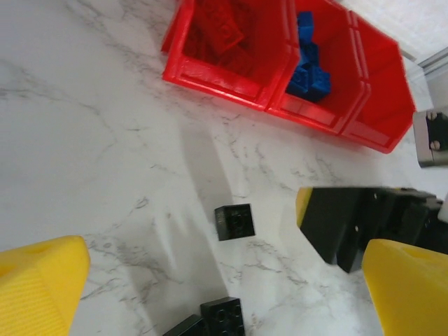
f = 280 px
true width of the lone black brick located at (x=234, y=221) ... 3.5 cm
